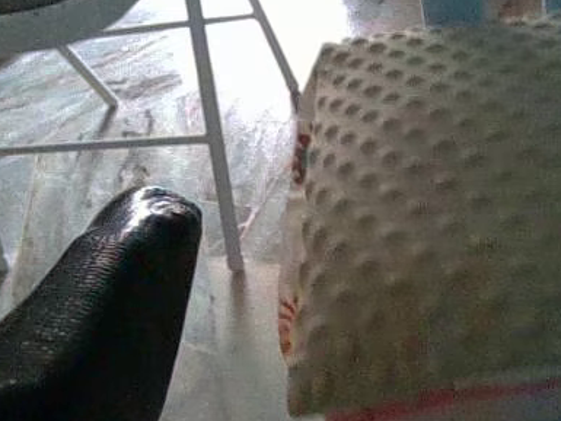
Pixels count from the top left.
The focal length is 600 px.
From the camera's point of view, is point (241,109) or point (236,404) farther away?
point (241,109)

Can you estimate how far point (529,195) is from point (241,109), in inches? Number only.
35.0

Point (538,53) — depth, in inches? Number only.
13.4

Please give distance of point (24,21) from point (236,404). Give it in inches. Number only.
18.6

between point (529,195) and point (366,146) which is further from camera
point (366,146)

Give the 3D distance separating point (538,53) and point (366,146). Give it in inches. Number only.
4.9

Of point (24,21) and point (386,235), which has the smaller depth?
point (386,235)

